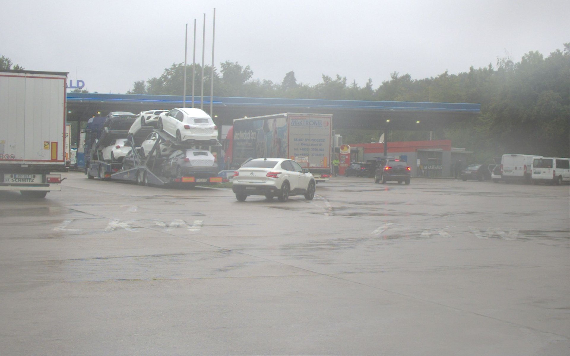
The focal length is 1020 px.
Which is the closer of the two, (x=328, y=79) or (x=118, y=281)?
(x=118, y=281)

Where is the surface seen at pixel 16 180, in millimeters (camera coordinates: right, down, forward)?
(-8194, 188, 31270)

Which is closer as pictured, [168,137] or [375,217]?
[375,217]

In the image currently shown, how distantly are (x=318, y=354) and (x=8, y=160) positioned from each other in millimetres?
24796

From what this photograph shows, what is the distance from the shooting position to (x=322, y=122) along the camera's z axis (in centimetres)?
5526

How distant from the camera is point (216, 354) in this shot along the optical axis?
7.72 m

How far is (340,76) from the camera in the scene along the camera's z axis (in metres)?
55.1

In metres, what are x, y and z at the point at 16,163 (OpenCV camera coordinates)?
(-8.19, -0.32, 31.22)

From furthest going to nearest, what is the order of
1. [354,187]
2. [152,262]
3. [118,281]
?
[354,187] → [152,262] → [118,281]

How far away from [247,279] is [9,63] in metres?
20.7

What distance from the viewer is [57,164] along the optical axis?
3162 cm

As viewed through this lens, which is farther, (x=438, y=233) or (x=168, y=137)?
(x=168, y=137)

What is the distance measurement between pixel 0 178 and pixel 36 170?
109 centimetres

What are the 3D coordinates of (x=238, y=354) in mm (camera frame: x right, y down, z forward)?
(-340, 1362, 7742)

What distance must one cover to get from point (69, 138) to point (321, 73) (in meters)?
24.9

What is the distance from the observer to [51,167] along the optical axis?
104 ft

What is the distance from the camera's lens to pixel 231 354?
7777mm

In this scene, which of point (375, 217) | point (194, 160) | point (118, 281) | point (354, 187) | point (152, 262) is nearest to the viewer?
point (118, 281)

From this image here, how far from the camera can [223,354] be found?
304 inches

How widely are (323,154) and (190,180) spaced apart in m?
12.0

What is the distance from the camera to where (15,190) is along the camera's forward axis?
103 feet

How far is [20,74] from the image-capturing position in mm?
31144

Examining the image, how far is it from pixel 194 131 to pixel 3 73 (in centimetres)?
1521
